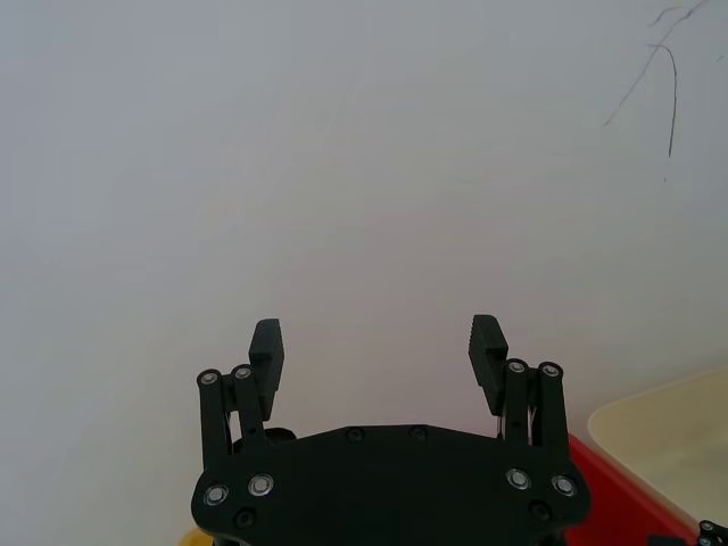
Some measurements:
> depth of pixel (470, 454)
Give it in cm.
10.4 centimeters.
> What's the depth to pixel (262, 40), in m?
0.327 meters.
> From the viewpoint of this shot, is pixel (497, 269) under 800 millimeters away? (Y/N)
Y.
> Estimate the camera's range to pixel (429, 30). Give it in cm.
34.7 centimeters.
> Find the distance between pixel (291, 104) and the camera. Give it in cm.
34.1 centimeters.
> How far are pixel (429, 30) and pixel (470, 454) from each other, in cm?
33.8 centimeters.
